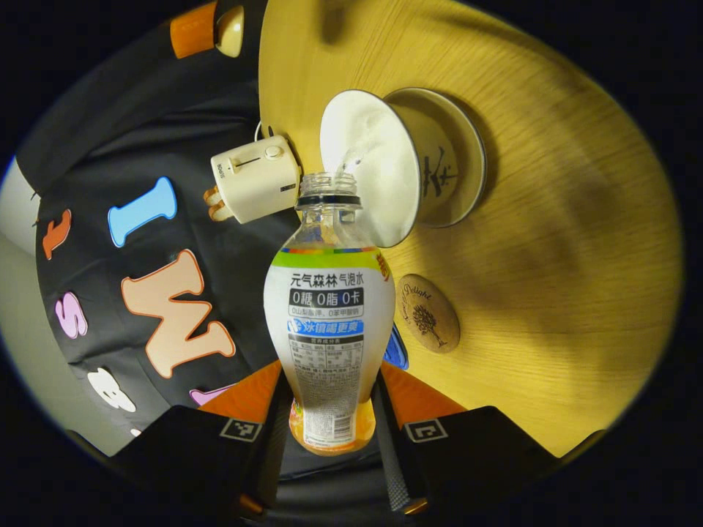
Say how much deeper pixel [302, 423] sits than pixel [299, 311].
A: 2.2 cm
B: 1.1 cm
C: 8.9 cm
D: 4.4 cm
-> A
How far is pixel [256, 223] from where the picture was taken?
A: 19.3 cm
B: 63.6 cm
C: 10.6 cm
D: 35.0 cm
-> B
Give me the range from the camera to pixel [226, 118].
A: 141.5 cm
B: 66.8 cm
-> B
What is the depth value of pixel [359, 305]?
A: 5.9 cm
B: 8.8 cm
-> B
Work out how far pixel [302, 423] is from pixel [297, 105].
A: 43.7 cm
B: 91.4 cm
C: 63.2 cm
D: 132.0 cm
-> A
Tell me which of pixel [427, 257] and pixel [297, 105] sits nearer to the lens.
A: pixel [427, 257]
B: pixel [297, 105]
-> A
